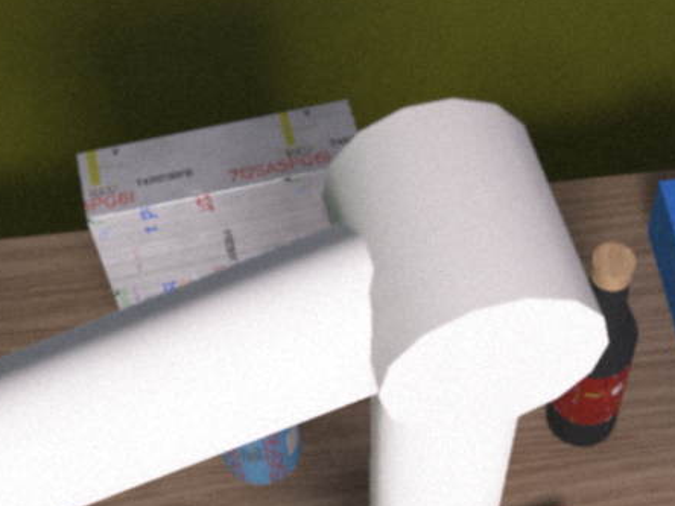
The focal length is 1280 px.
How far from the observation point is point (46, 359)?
0.41m

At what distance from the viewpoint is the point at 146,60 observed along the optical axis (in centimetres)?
137.2

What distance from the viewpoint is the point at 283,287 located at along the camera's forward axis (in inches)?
15.33

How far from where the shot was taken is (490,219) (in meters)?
0.37

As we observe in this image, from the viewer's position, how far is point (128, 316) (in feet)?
1.33

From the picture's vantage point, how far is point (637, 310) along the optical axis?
1132 millimetres

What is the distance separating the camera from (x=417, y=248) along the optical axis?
1.221 feet
